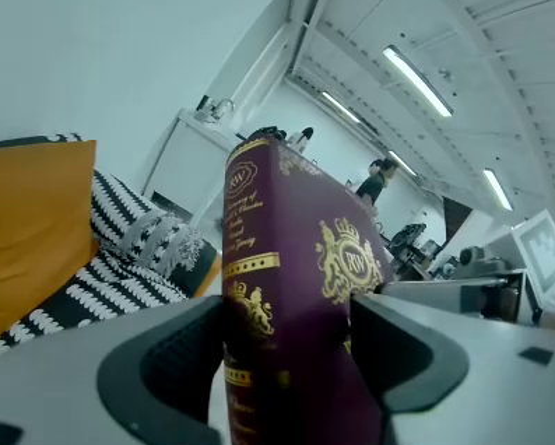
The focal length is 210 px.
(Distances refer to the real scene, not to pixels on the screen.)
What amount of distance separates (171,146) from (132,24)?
0.911m

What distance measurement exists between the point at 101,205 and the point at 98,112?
1.156 feet

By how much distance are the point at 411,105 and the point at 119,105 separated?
12.757ft

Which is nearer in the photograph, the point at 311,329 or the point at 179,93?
the point at 311,329

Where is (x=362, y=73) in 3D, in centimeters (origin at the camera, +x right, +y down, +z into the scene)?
(154.9, -268.6, 307.7)

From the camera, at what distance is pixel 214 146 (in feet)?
4.352

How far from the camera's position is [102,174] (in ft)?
2.058

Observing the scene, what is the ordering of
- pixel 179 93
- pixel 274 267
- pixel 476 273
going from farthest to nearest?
pixel 179 93, pixel 476 273, pixel 274 267

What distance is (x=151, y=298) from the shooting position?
0.619 m

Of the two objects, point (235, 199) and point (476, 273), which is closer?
point (235, 199)

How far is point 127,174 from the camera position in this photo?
1.080 meters

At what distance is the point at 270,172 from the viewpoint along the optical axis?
11.3cm

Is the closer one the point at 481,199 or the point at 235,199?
the point at 235,199

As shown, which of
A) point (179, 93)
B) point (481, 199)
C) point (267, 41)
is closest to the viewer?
point (179, 93)

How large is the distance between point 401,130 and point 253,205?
16.295 ft

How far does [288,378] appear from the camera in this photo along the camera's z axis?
0.300ft

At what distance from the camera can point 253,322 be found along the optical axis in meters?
0.101

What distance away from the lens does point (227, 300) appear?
0.108 metres

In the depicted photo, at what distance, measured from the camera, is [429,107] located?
2562 mm

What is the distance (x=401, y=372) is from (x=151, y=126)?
1352 mm

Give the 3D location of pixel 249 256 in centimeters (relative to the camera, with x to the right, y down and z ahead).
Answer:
(-1.4, 1.8, 10.7)

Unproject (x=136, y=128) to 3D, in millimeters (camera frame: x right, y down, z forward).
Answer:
(-720, -456, 888)

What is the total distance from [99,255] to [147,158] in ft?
2.754
